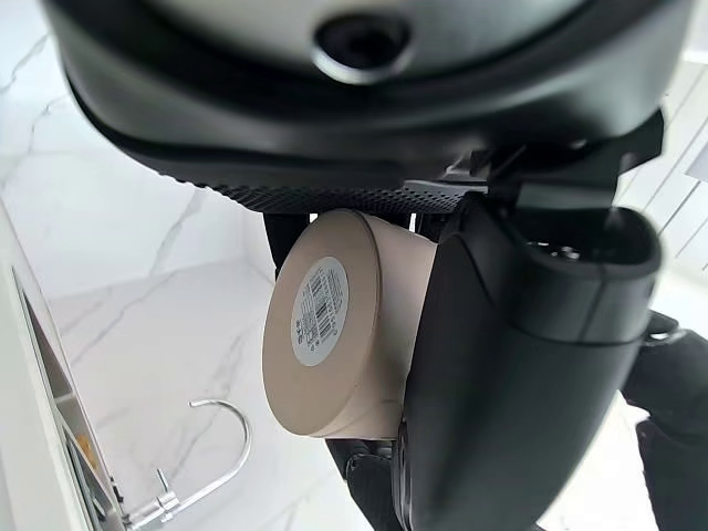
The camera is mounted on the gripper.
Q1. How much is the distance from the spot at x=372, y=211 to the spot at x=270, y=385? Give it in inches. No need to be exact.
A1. 3

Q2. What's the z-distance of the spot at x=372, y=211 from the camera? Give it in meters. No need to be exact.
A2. 0.10

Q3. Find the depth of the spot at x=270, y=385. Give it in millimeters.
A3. 116

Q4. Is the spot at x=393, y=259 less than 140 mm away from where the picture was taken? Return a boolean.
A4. True

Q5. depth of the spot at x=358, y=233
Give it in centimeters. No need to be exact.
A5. 10

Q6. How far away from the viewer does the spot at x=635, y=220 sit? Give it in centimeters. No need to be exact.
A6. 6

